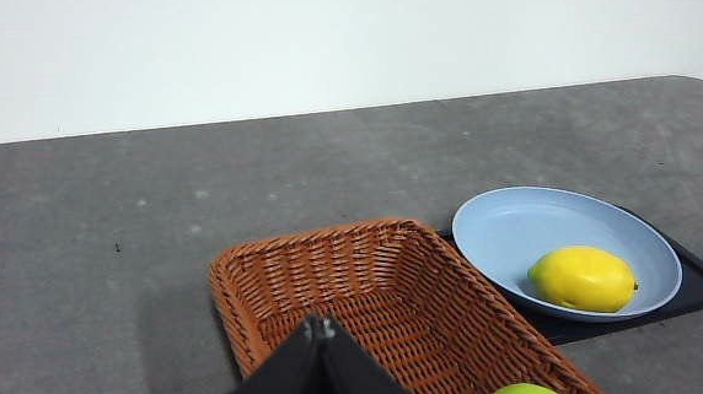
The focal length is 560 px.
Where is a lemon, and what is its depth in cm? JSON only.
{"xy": [581, 278], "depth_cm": 45.0}
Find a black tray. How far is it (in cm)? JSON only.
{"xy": [559, 330], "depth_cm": 46.4}
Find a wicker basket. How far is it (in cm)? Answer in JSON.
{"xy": [409, 298], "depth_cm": 47.9}
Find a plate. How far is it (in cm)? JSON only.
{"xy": [504, 228], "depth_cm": 58.8}
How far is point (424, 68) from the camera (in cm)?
89.0
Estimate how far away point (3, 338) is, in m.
0.444
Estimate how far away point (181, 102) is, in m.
0.791
